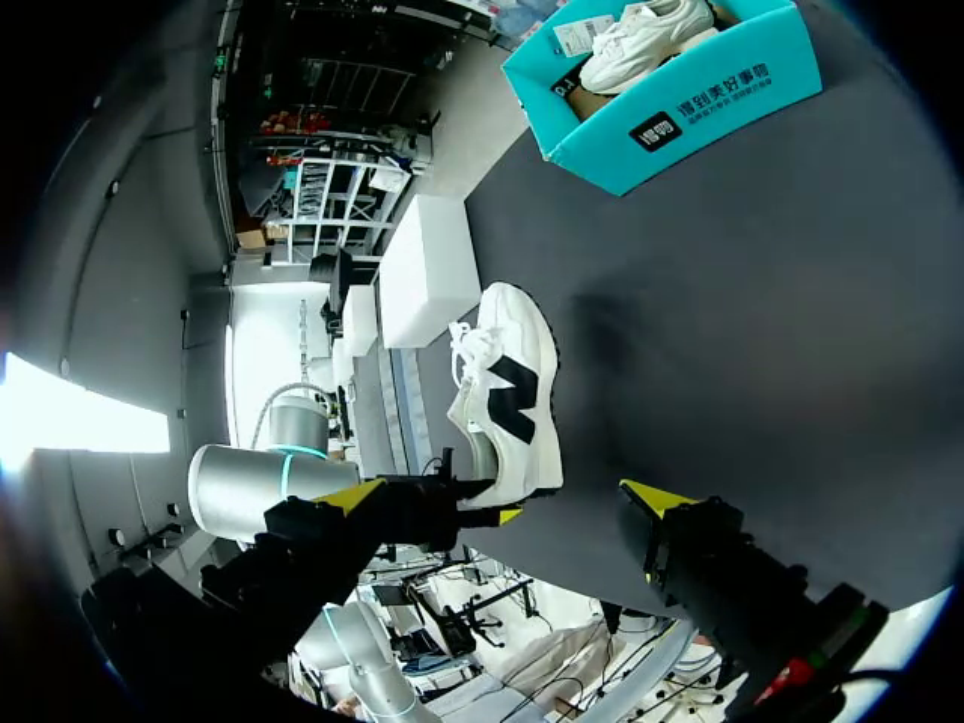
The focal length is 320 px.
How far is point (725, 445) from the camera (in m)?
0.316
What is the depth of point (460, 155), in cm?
228.9
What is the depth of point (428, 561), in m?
2.031
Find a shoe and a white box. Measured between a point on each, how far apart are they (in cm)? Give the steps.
Shoe: pixel (506, 354), depth ≈ 38.4 cm
White box: pixel (430, 286), depth ≈ 64.7 cm
Offset across the image ≈ 22.8 cm
Depth offset = 64.7 - 38.4 = 26.3 cm
Straight-line distance = √(offset across the image² + depth offset²) = √(22.8² + 26.3²) = 34.8 cm
